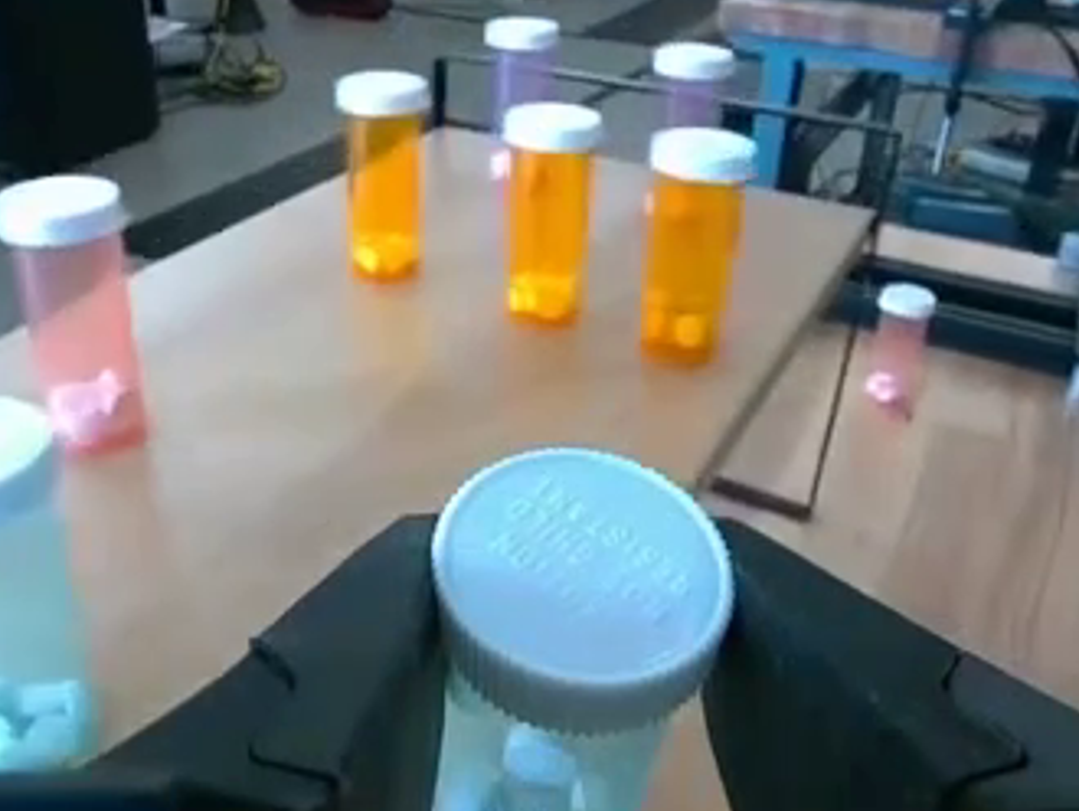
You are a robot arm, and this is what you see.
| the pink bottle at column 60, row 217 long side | 64 mm |
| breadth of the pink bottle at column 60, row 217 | 23 mm |
